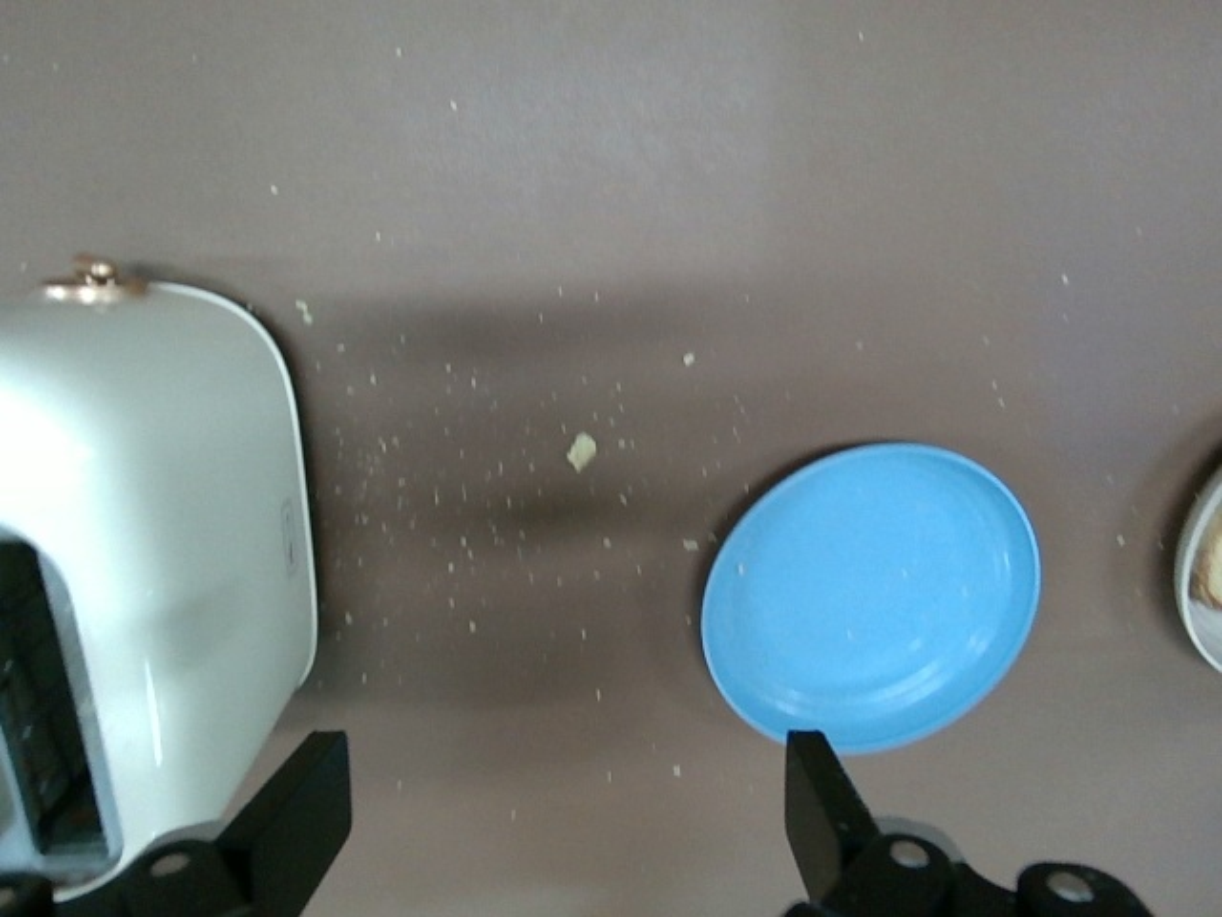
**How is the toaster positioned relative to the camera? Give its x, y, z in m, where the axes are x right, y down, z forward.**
(-0.155, 0.047, 0.249)

